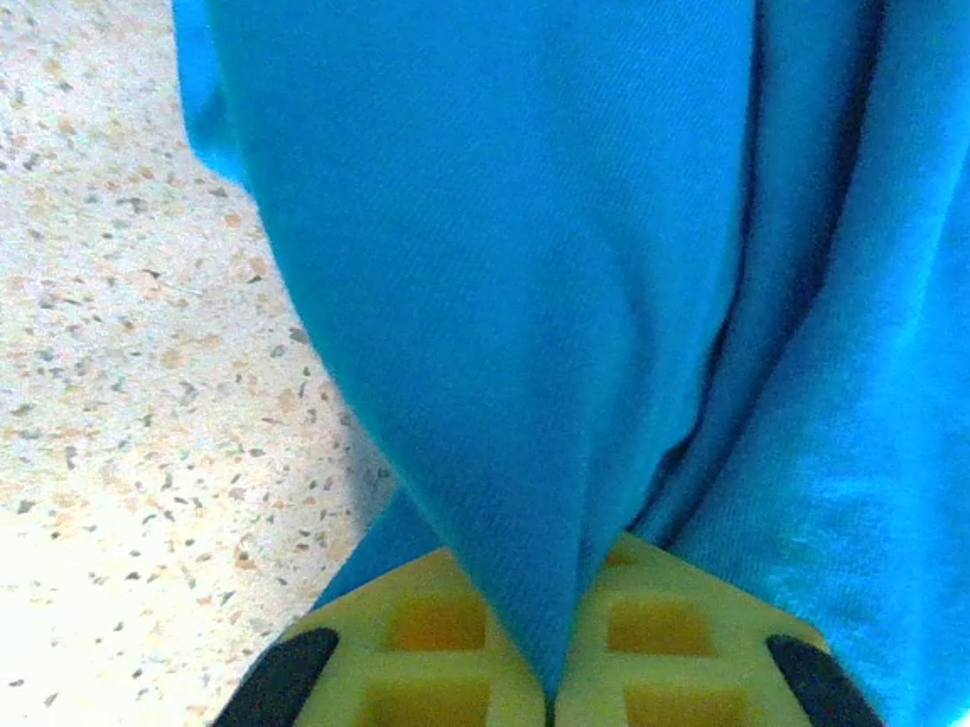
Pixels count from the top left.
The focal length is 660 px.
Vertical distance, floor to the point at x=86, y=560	0 mm
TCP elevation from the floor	63 mm
